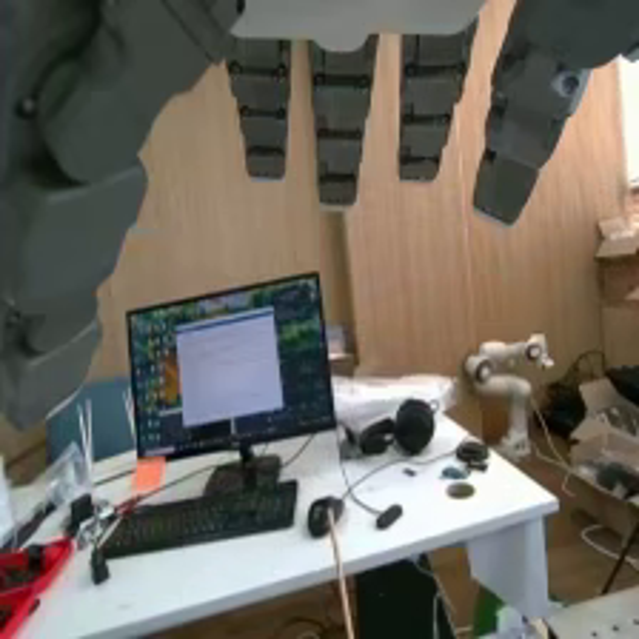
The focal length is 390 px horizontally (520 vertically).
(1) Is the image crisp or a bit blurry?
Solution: A bit blurry
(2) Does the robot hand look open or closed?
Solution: Open, fingers spread
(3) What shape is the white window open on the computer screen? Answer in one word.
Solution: Rectangular
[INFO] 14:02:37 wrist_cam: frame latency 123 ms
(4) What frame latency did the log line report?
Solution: The log line reported a frame latency of 123 ms.
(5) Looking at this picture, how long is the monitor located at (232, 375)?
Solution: approximately 0.537 m
